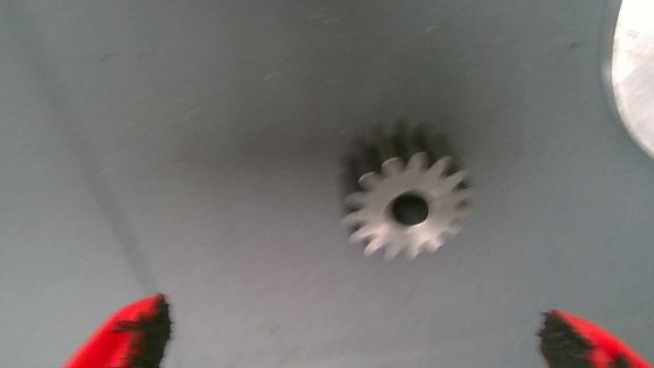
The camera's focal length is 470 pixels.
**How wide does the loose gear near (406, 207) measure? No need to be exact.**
Approximately 4 cm

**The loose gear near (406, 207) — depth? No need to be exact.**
Approximately 15 cm

